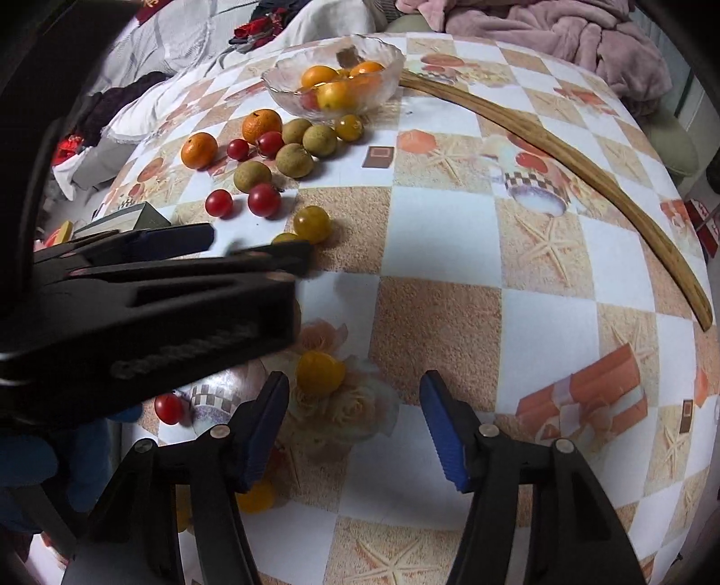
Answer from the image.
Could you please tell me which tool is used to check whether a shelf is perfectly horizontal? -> A spirit level
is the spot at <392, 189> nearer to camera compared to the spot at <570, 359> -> no
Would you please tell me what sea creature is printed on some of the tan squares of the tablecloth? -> Some of the tan squares are printed with starfish.
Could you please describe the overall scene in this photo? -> A black robotic gripper reaches over a table covered with a patterned tablecloth, where small round red, yellow, orange and greenish-brown fruits are scattered. A clear bowl holding more fruit sits toward the back, with a long wooden stick beside it. Piles of fabric and clothing can be seen behind the table.
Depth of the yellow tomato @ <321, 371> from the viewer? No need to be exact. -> approximately 5 inches
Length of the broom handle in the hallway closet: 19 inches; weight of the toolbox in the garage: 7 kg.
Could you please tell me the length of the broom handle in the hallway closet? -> The broom handle is 19 inches long.
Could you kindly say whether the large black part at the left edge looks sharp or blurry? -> Somewhat blurry
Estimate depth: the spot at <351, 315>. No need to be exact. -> approximately 6 inches
